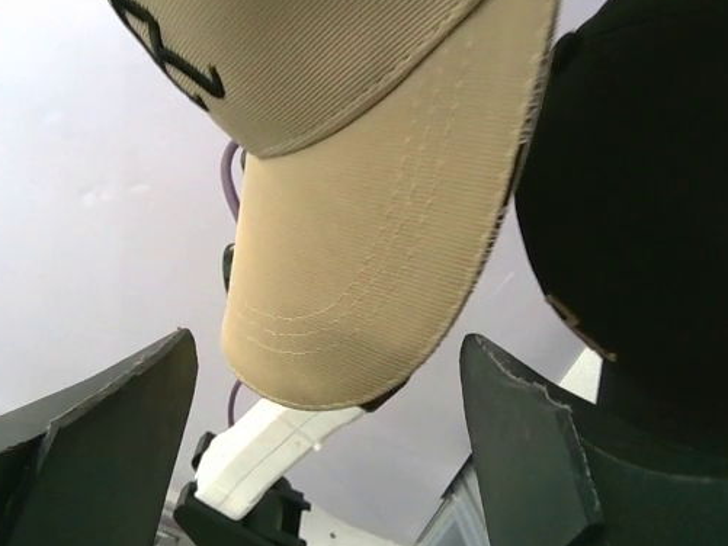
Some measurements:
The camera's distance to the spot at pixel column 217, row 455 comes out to 505 mm.
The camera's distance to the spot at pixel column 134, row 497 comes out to 104 mm.
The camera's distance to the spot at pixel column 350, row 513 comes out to 953 mm.
